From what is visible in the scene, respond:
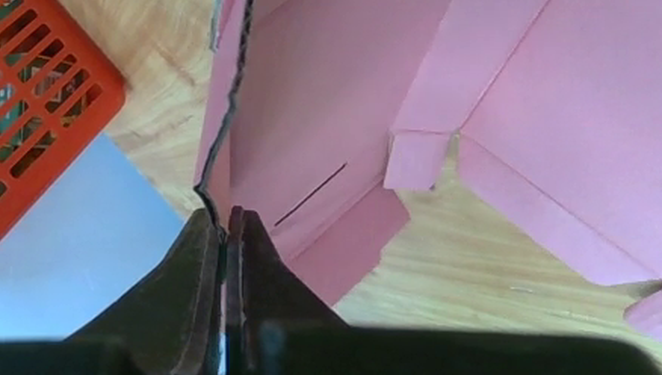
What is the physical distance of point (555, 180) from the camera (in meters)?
0.22

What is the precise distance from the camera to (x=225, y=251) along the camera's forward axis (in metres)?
0.11

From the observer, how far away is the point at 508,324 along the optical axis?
0.34 m

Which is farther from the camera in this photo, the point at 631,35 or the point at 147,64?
the point at 147,64

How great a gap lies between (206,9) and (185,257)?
22.4cm

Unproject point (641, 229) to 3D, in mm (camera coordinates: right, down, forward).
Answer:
(91, 12, 212)

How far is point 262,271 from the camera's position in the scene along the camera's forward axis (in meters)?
0.10

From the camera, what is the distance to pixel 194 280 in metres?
0.10

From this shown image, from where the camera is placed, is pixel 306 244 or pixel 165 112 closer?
pixel 306 244

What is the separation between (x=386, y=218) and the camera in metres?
0.24

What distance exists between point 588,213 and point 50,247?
2.006 feet

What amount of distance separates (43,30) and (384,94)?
0.35 m

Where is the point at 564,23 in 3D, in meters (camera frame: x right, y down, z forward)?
(0.058, -0.042, 0.175)

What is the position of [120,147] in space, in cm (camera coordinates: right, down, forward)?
(-22.5, -4.2, 66.5)

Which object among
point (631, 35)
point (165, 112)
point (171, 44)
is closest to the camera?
point (631, 35)

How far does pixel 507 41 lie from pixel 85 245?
24.37 inches

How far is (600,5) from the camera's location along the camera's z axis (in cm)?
16.4

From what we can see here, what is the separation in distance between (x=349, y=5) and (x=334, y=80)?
0.03 m

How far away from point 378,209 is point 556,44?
8.8cm

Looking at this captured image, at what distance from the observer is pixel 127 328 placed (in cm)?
7.8

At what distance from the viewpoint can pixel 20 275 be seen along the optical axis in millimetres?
673

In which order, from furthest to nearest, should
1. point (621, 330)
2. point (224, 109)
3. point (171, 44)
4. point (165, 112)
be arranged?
point (165, 112), point (171, 44), point (621, 330), point (224, 109)

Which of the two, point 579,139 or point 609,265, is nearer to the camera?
point 579,139
